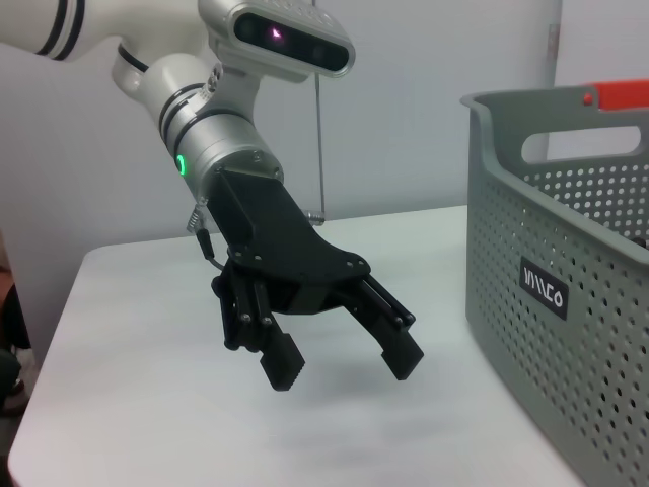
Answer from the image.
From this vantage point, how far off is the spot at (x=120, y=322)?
Looking through the camera, the spot at (x=120, y=322) is about 57 centimetres away.
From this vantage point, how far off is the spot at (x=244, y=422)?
Looking through the camera, the spot at (x=244, y=422) is about 43 centimetres away.
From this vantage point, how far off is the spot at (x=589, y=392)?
Looking through the camera, the spot at (x=589, y=392) is about 34 centimetres away.
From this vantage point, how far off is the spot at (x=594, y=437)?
Looking through the camera, the spot at (x=594, y=437) is about 34 centimetres away.
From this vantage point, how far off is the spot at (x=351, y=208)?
Looking through the camera, the spot at (x=351, y=208) is about 82 centimetres away.
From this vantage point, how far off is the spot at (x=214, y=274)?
Looking through the camera, the spot at (x=214, y=274) is about 66 centimetres away.
